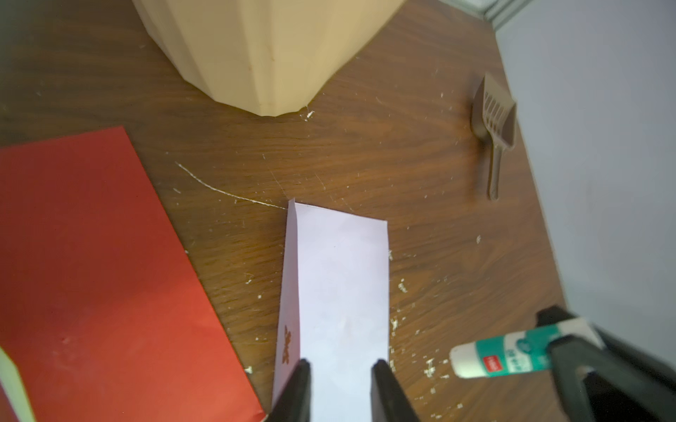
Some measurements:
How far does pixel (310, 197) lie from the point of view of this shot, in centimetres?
22.1 centimetres
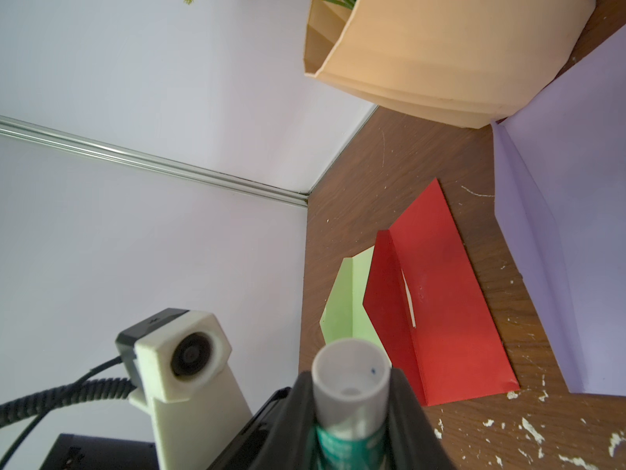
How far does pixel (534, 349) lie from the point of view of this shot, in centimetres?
19.8 centimetres
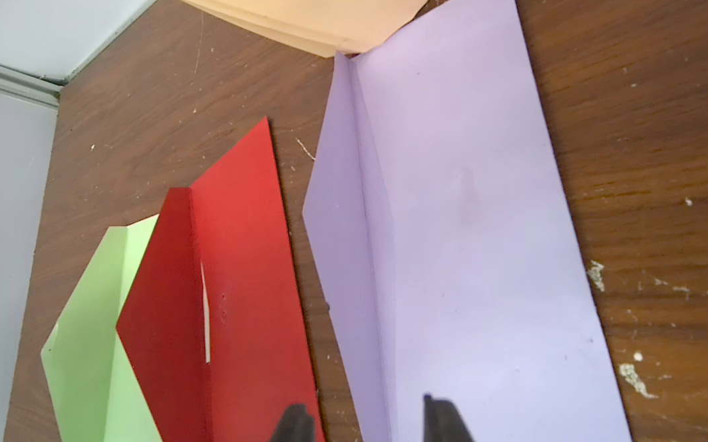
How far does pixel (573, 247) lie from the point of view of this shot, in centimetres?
20.6 centimetres
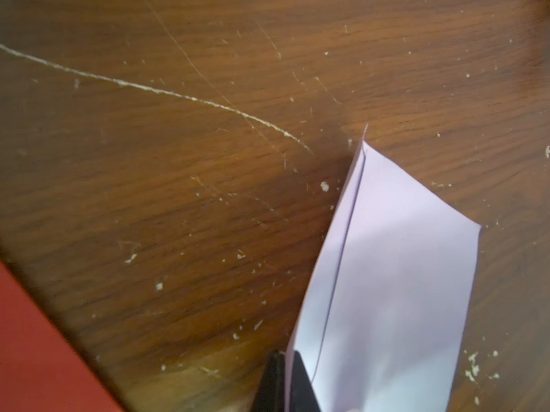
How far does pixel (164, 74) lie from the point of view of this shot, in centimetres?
9.8 centimetres
